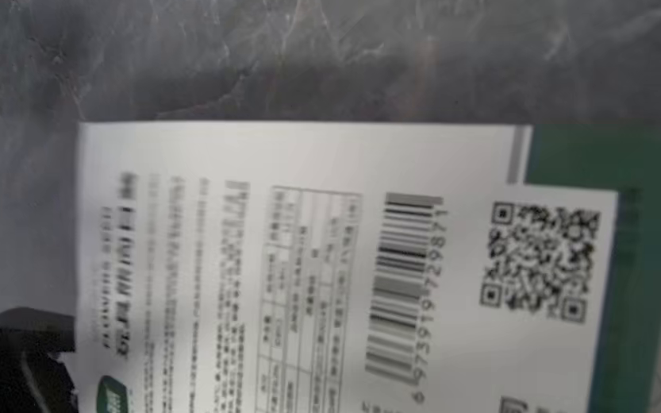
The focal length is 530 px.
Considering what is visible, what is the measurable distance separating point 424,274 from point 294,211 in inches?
1.36

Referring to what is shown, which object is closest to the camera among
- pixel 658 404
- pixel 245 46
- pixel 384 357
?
pixel 658 404

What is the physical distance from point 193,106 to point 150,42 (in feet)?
0.124

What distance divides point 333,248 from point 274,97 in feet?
0.185

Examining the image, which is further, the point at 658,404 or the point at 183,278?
the point at 183,278

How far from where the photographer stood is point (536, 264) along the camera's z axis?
0.084 metres

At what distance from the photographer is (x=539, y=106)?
10.3 cm

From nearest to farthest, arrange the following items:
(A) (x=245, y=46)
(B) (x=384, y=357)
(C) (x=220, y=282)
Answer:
(B) (x=384, y=357)
(C) (x=220, y=282)
(A) (x=245, y=46)

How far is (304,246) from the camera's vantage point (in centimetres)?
12.1

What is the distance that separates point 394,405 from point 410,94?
0.210 feet

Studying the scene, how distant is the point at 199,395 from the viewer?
0.445 feet

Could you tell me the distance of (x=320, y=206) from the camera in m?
0.119

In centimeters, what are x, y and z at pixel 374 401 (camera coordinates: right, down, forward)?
(1.0, 3.9, 11.1)

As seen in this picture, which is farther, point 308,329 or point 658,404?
point 308,329

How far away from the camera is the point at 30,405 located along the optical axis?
0.171 metres

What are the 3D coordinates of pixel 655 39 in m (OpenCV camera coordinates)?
(0.053, -0.025, 0.090)

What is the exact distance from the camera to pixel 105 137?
163 millimetres

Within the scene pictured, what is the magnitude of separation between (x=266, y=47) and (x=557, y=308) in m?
0.110

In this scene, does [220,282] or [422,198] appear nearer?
[422,198]

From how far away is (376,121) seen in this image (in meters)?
0.130

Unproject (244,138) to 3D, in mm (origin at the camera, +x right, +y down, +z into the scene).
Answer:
(-20, -14, 129)

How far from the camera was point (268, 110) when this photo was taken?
158 millimetres

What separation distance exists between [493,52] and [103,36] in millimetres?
181
